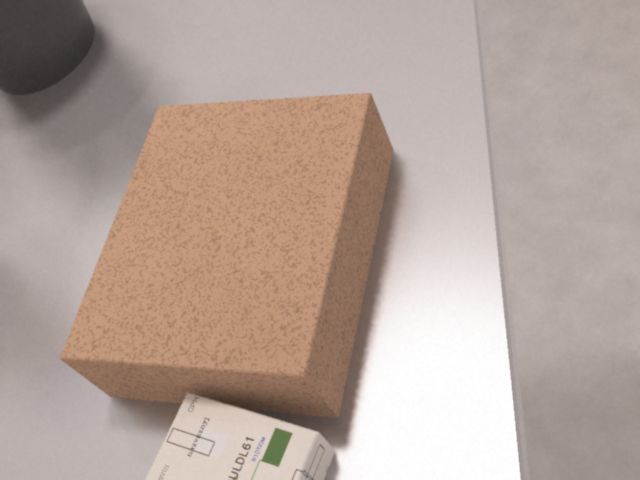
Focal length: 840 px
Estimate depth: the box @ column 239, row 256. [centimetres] 42.8 cm
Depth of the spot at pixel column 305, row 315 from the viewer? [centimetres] 39.6 cm
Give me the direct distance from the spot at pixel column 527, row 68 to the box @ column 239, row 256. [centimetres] 133.4 cm
